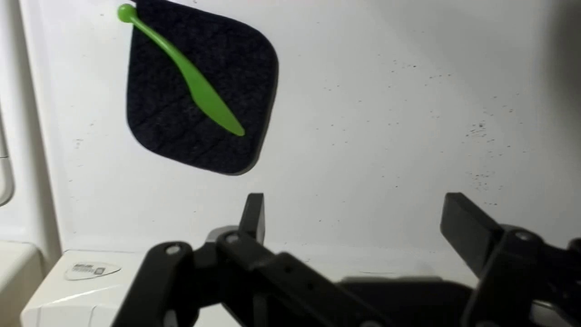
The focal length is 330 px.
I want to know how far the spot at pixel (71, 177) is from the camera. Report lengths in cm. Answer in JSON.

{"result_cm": 41.8}

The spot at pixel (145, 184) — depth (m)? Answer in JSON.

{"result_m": 0.412}

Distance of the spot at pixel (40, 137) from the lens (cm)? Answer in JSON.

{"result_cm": 40.9}

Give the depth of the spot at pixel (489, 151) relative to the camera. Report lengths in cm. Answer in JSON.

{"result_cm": 37.4}

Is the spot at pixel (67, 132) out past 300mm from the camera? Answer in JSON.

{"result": true}

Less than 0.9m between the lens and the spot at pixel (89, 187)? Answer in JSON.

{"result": true}

